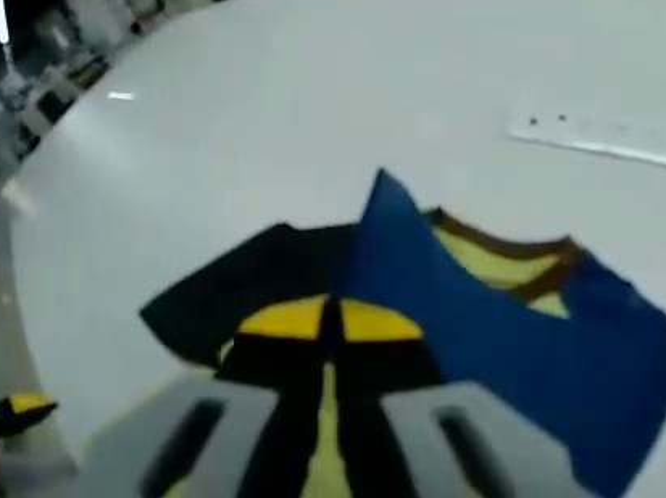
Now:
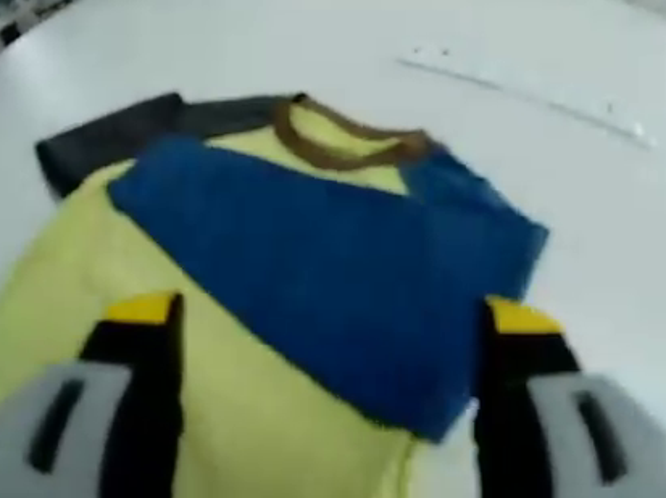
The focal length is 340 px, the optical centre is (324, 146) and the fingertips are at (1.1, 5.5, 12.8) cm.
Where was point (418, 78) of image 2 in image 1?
[528, 154]
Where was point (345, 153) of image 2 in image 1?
[511, 284]
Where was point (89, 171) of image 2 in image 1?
[220, 338]
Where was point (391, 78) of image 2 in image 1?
[500, 157]
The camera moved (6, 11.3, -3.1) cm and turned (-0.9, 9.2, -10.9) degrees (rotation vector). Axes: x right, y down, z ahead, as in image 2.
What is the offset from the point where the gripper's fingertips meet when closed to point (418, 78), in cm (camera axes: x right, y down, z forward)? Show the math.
Same point in image 1: (528, 154)
Lens distortion: too large to triangulate
Depth by eye ~ 34.1 cm
Right of the camera ~ 9.8 cm
Down from the camera ~ -7.2 cm
Offset = (right, down, depth) - fingertips = (9.8, -7.2, 34.1) - (1.1, 5.5, 12.8) = (8.7, -12.7, 21.3) cm
Between the fingers? no
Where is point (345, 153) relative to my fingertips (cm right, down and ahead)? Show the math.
Same point in image 1: (511, 284)
Lens distortion: too large to triangulate
Depth by eye ~ 26.0 cm
Right of the camera = (x - centre x) * depth / focal length = (345 - 324) * 26.0 / 340 = 1.6 cm
Down from the camera = (y - centre y) * depth / focal length = (153 - 146) * 26.0 / 340 = 0.5 cm
Offset = (right, down, depth) - fingertips = (1.6, 0.5, 26.0) - (1.1, 5.5, 12.8) = (0.5, -5.0, 13.2) cm
Between the fingers? no
